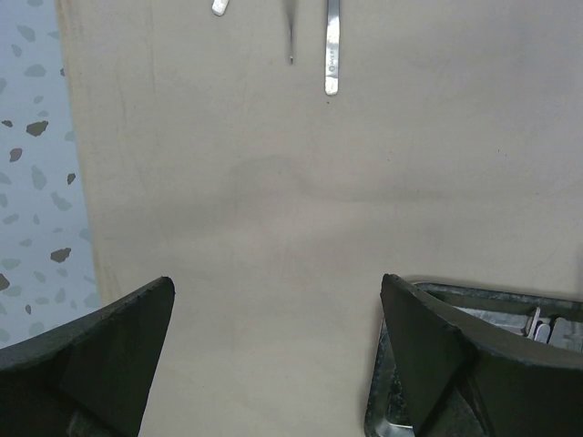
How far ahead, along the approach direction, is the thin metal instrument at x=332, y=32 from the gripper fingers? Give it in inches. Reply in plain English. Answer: Only counting the approach direction, the thin metal instrument at x=332, y=32 is forward of the fingertip plane by 8.5 inches.
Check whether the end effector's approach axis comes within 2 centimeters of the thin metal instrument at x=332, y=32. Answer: No
